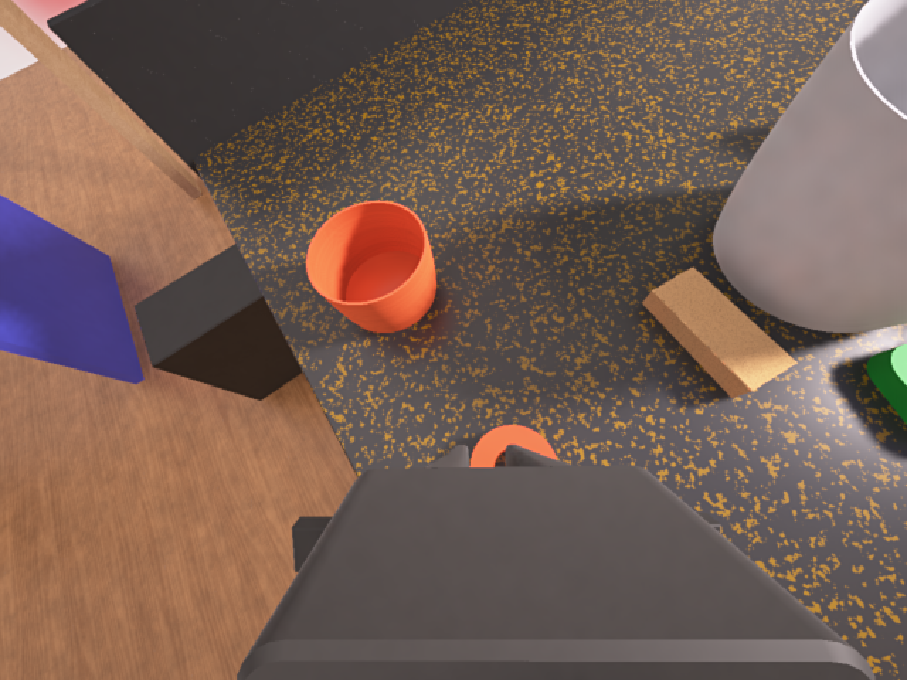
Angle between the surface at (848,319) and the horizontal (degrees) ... 81
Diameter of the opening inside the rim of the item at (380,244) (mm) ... 105
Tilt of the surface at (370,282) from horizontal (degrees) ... 0
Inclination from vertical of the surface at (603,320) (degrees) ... 90
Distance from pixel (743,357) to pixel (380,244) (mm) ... 340
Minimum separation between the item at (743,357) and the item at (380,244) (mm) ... 193
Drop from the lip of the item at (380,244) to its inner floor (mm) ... 67
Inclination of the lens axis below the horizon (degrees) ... 67
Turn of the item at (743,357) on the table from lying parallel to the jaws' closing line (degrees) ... 62
